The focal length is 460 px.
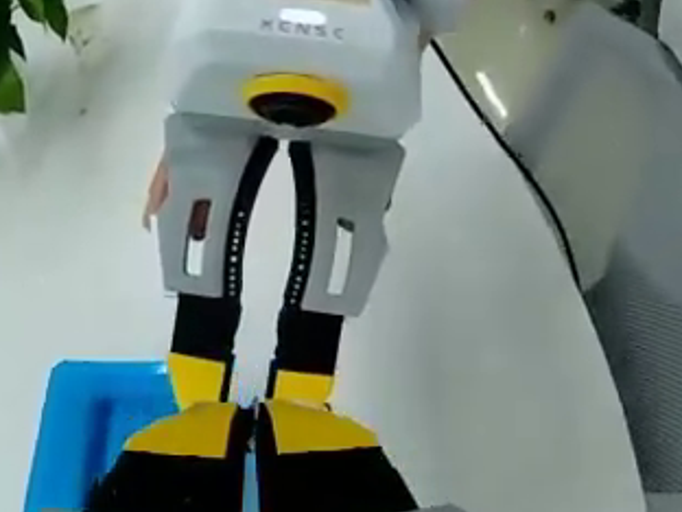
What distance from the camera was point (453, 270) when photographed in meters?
0.35

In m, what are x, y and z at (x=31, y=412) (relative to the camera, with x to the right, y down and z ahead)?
(-0.230, 0.132, 0.284)

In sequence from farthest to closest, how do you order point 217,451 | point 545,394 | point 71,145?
point 71,145
point 545,394
point 217,451

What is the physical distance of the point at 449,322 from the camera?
1.070 feet

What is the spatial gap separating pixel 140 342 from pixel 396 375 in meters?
0.19

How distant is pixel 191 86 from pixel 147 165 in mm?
378

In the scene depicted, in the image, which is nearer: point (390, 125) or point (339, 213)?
point (390, 125)

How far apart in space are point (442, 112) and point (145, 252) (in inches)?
12.91

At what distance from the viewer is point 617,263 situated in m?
0.34

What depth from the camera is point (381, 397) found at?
0.976ft

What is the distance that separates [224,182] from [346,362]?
0.19 m

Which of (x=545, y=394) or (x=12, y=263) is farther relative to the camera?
(x=12, y=263)

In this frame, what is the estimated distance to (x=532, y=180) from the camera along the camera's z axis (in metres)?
0.41

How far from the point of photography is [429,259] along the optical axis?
359mm

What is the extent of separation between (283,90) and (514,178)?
34.8 centimetres

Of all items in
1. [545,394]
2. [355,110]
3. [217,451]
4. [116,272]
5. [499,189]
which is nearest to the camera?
[217,451]

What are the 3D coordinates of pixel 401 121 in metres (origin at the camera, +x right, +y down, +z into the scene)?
(0.018, -0.038, 0.127)

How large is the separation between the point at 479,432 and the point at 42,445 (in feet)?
0.90

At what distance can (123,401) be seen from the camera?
29.2 cm

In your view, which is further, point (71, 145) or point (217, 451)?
point (71, 145)

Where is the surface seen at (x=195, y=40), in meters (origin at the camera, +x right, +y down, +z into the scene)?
(-0.033, -0.050, 0.094)

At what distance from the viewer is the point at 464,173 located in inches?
16.15

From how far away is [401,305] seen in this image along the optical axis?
1.106 feet
